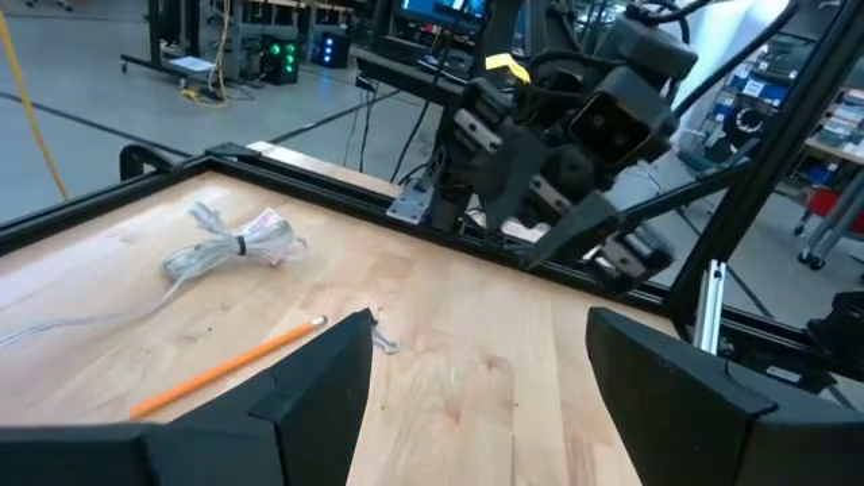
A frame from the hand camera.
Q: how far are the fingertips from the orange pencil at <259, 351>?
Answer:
The straight-line distance between the gripper tips and the orange pencil at <259, 351> is 32.2cm.
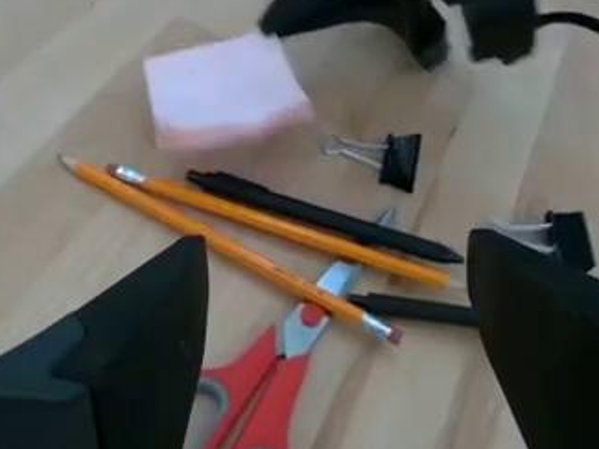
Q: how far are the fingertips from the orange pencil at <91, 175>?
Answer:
The straight-line distance between the gripper tips and the orange pencil at <91, 175> is 21.6cm.
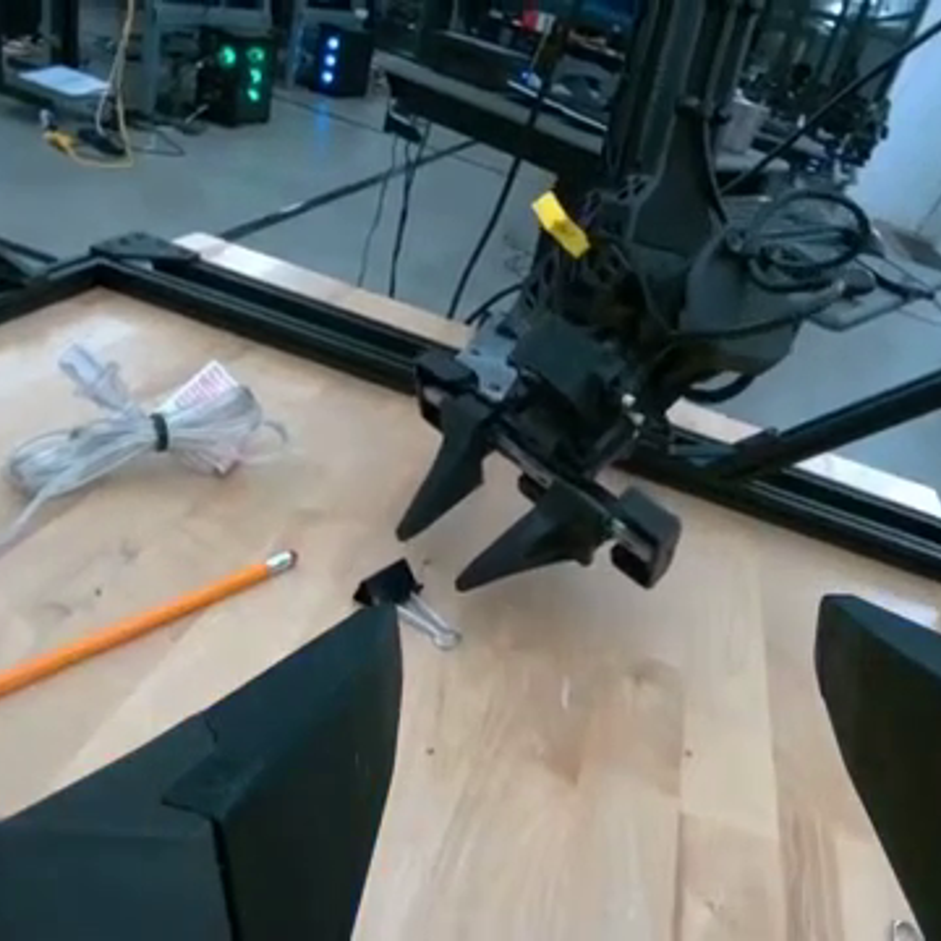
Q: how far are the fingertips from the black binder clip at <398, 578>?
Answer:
The straight-line distance between the gripper tips and the black binder clip at <398, 578> is 34.1cm.
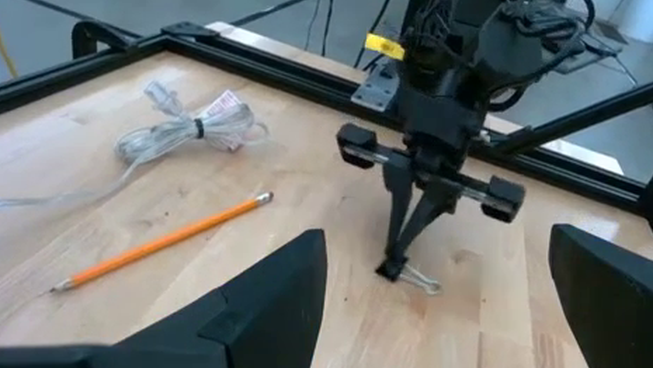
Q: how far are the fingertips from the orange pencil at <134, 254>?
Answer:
The straight-line distance between the gripper tips and the orange pencil at <134, 254> is 31.0cm.
